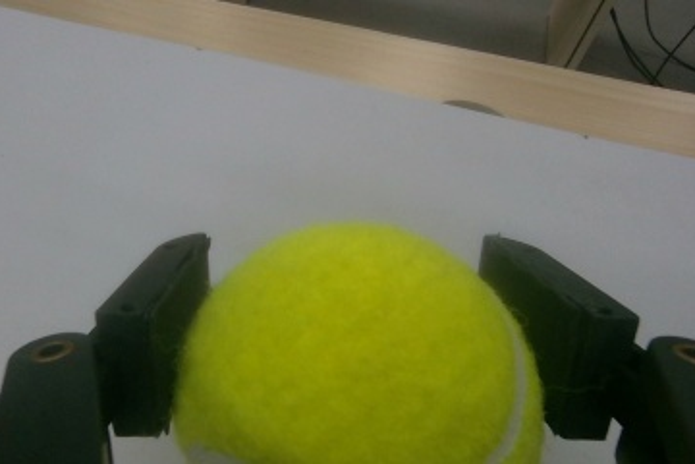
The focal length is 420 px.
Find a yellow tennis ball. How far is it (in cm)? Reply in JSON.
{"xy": [358, 362], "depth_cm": 6.7}
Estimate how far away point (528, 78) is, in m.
0.26
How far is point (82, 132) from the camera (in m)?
0.19
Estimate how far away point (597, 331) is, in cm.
6.8
